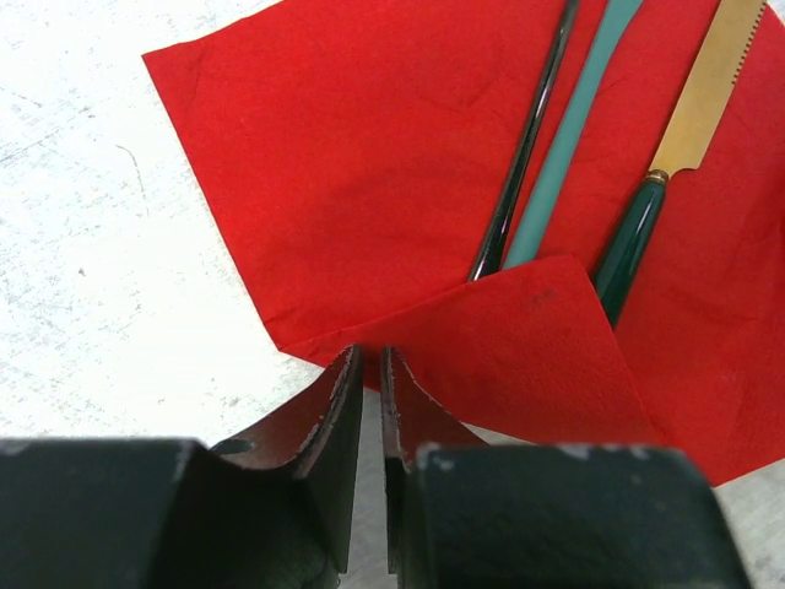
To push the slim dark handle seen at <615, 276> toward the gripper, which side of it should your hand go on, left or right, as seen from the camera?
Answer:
Right
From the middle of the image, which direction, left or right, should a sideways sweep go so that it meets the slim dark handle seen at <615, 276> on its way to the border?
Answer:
Right
